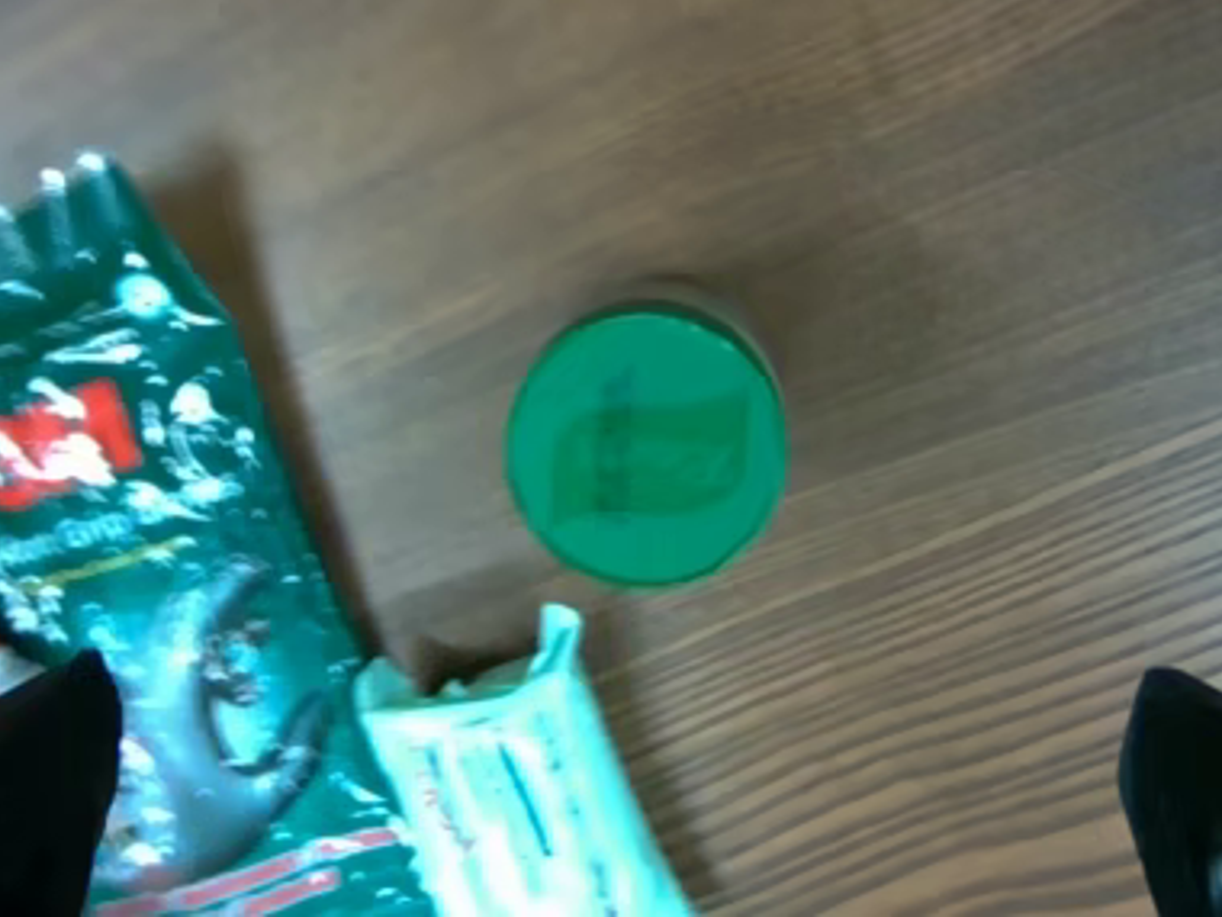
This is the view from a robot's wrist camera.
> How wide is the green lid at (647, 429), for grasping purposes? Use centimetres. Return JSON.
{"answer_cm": 6.4}
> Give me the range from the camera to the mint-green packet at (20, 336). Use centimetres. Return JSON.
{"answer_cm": 32.5}
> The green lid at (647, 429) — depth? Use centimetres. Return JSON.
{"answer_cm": 24.1}
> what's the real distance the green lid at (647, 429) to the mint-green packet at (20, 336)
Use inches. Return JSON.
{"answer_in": 8.4}
